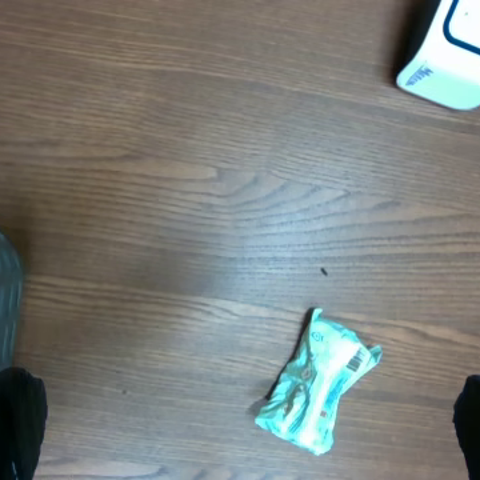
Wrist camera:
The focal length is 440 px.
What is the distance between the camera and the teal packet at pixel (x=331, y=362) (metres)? 0.396 metres
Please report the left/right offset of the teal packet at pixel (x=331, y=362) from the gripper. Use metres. 0.077 metres to the right
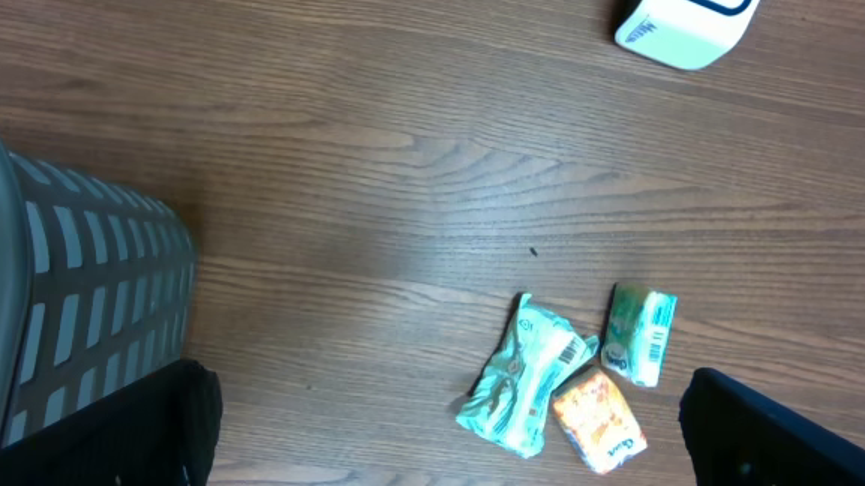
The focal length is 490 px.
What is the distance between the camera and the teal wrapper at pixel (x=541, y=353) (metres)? 0.396 metres
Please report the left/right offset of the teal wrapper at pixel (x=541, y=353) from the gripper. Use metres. 0.077 metres to the right
